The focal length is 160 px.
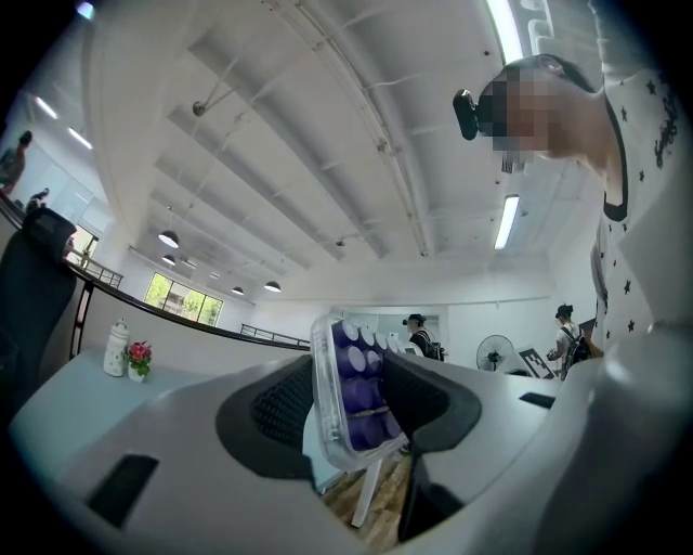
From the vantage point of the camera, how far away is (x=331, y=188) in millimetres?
2709

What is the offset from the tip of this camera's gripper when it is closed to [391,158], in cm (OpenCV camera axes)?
(56.8, -157.9, 173.7)

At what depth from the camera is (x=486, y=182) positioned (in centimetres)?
188.4

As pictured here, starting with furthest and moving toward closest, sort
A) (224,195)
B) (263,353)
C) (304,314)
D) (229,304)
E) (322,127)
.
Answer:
1. (229,304)
2. (304,314)
3. (224,195)
4. (322,127)
5. (263,353)

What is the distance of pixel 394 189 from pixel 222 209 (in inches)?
160.31

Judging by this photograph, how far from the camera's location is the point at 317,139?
1976mm

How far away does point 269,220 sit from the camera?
389.2cm

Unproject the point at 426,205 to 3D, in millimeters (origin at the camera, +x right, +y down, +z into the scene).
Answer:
(1365, -1211, 2563)

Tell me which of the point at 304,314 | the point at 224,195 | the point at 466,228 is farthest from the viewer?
the point at 304,314

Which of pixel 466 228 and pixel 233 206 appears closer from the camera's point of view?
pixel 466 228

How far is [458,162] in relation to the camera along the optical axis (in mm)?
1790

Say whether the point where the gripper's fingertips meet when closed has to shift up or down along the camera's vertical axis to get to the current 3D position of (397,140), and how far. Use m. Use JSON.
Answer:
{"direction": "up", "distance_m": 1.693}

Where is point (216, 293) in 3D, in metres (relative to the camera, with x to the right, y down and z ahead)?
(-5.115, 0.712, 5.356)

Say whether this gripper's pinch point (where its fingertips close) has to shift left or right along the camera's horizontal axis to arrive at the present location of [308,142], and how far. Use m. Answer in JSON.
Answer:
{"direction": "left", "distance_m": 0.601}

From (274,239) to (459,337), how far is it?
542.5 cm

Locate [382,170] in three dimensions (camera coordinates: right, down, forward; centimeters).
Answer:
(55.9, -165.4, 231.1)

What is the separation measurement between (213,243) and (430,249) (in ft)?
21.400

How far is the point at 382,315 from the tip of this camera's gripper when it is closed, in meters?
5.807

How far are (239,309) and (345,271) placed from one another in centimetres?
487.6

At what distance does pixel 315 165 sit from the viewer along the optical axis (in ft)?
7.696

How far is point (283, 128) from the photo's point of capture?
1.759 metres

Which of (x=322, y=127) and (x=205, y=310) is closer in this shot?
(x=322, y=127)

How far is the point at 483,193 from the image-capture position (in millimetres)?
2069

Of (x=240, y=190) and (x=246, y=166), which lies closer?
(x=246, y=166)

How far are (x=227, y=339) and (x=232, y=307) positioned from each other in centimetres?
660.4

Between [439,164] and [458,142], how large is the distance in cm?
42.1

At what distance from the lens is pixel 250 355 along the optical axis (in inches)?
34.26
